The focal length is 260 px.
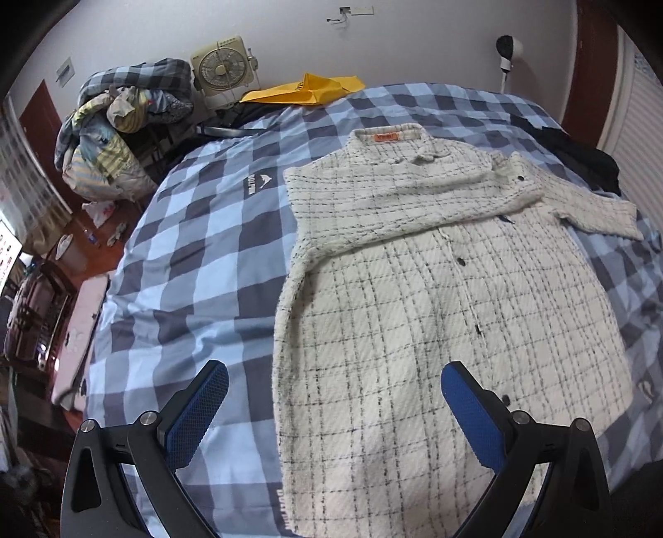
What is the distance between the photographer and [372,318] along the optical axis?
0.291 metres

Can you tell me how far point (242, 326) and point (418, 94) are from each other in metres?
0.852

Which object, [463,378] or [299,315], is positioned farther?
[299,315]

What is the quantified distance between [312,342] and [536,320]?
289 mm

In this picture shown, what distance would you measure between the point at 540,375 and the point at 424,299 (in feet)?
0.601

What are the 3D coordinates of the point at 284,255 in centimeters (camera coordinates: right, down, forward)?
(-7.7, -4.7, 37.0)

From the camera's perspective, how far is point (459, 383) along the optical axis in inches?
3.68

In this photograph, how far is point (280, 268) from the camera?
0.357m

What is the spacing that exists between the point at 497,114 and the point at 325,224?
2.631 ft

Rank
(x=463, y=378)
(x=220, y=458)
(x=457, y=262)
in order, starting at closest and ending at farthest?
(x=463, y=378), (x=220, y=458), (x=457, y=262)

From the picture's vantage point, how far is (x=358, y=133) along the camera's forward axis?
0.499 m

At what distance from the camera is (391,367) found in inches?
9.87

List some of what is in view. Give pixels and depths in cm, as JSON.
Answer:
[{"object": "blue-and-grey checked bed cover", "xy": [187, 248], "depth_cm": 41.7}]

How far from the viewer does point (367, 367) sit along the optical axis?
262 millimetres

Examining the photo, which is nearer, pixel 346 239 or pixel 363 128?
pixel 346 239

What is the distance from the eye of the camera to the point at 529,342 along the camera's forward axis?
9.64 inches

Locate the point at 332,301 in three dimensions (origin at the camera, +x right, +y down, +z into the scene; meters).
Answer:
(-0.004, 0.018, 0.307)

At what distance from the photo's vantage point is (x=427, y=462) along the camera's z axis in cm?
19.3
